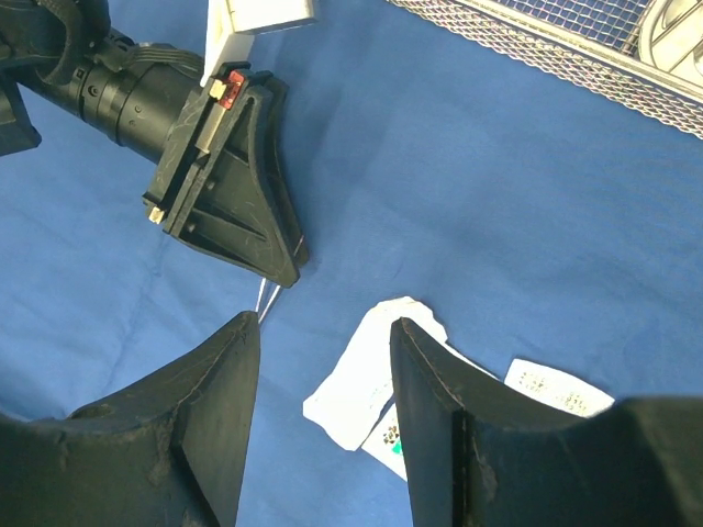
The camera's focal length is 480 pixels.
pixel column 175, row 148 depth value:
24.9 cm
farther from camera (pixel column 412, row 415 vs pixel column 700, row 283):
pixel column 700, row 283
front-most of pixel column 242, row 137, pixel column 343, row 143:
pixel column 242, row 137
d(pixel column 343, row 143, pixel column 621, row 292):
19.4 cm
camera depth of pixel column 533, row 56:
27.4 cm
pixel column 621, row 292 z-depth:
28.1 cm
